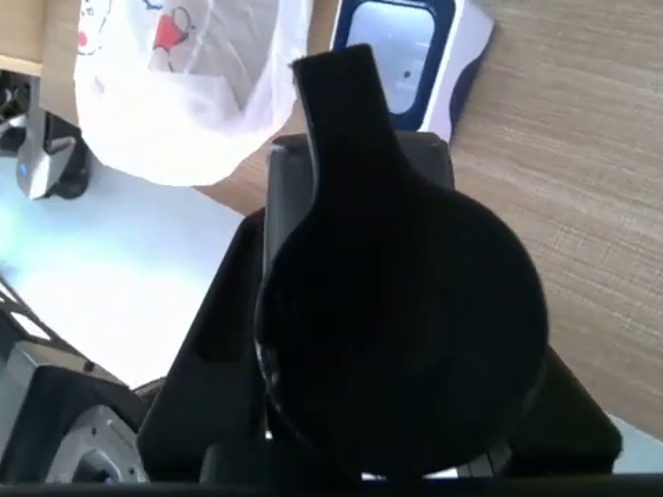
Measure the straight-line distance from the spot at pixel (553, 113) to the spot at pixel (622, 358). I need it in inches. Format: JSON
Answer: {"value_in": 6.7}
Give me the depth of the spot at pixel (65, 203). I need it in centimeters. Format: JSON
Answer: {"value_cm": 206.8}
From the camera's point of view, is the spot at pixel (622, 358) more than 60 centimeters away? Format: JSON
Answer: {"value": false}
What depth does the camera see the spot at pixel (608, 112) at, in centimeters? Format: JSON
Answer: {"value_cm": 30.0}
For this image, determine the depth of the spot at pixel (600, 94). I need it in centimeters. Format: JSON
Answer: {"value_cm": 30.1}
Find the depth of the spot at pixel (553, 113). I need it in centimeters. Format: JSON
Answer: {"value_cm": 31.6}
